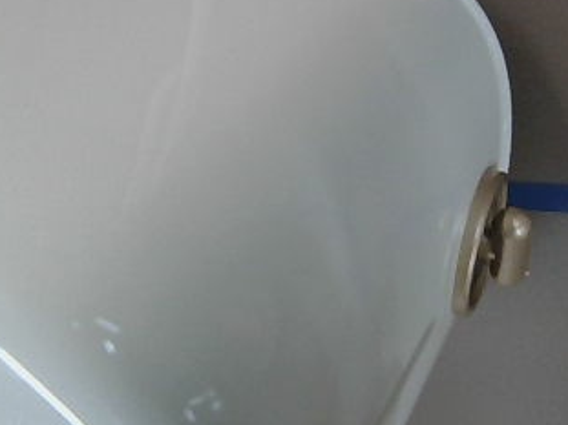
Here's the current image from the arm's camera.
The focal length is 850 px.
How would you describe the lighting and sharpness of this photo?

The lighting is dim and soft, and the picture looks somewhat blurry.

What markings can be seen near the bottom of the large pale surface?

There are a few small, bright whitish specks or glints.

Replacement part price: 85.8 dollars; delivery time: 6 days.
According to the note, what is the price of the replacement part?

85.8 dollars

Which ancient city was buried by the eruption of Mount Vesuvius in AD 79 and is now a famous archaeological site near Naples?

Pompeii was buried by the eruption of Mount Vesuvius in AD 79.

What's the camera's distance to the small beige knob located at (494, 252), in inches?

8.0 inches

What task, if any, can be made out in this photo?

No clear task can be made out, as the view is mostly a close-up of a smooth pale surface with a fitting at its edge.

